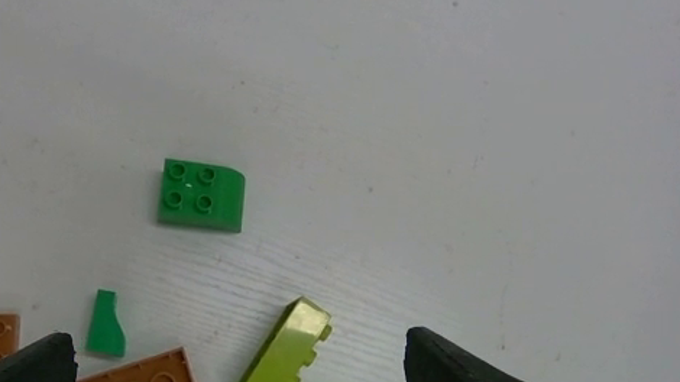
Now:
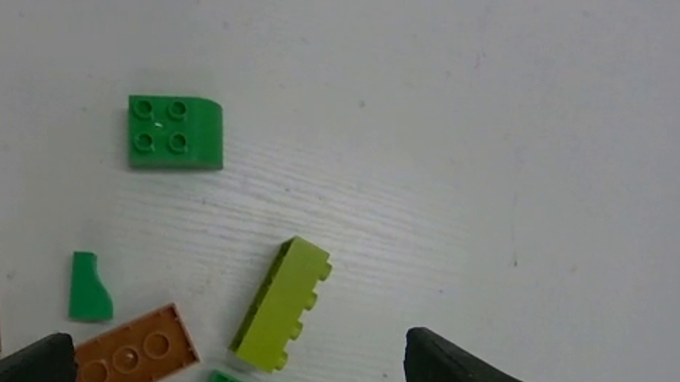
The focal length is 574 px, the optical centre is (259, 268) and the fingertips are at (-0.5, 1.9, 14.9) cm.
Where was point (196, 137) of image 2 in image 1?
[220, 200]
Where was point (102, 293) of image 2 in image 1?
[117, 330]
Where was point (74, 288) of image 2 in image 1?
[93, 324]
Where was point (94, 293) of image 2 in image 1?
[111, 329]
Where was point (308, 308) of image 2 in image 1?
[307, 365]
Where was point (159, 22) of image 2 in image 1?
[198, 101]
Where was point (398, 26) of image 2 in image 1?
[407, 125]
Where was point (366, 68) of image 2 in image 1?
[376, 158]
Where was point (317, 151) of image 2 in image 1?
[327, 225]
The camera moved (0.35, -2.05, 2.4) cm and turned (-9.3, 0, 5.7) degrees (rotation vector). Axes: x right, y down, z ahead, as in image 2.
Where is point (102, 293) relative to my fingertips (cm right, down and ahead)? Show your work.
Match in image 1: (117, 330)
Lens distortion: small
Without the rotation = (117, 330) rotated by (9.3, 0, -5.7) degrees = (120, 250)
Disparity in y = 250 - 293 = -43 px
Pixels from centre = 250 - 268 = -18 px
Depth = (focal length · move down - pixels from centre · move ahead) / disparity = (574 · (-2.05) - (-18) · 2.4) / (-43) = (-1176.7 - (-43.2)) / (-43) = -1133.5 / (-43) = 26.4 cm
Right of the camera = (x - centre x) · depth / focal length = (102 - 259) · 26.4 / 574 = -7.2 cm
Down from the camera = (y - centre y) · depth / focal length = (293 - 268) · 26.4 / 574 = 1.1 cm
From the fingertips = (right, down, depth) - fingertips = (-7.2, 1.1, 26.4) - (-0.5, 1.9, 14.9) = (-6.7, -0.8, 11.5) cm
Would the fingertips close on that exact spot? no
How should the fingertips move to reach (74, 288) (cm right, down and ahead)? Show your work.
Match in image 1: (93, 324)
Lens distortion: small
Without the rotation = (93, 324) rotated by (9.3, 0, -5.7) degrees = (96, 247)
Disparity in y = 247 - 288 = -41 px
Pixels from centre = 247 - 268 = -21 px
Depth = (focal length · move down - pixels from centre · move ahead) / disparity = (574 · (-2.05) - (-21) · 2.4) / (-41) = (-1176.7 - (-50.4)) / (-41) = -1126.3 / (-41) = 27.5 cm
Right of the camera = (x - centre x) · depth / focal length = (74 - 259) · 27.5 / 574 = -8.9 cm
Down from the camera = (y - centre y) · depth / focal length = (288 - 268) · 27.5 / 574 = 1.0 cm
From the fingertips = (right, down, depth) - fingertips = (-8.9, 1.0, 27.5) - (-0.5, 1.9, 14.9) = (-8.4, -0.9, 12.6) cm
Would the fingertips close on that exact spot? no
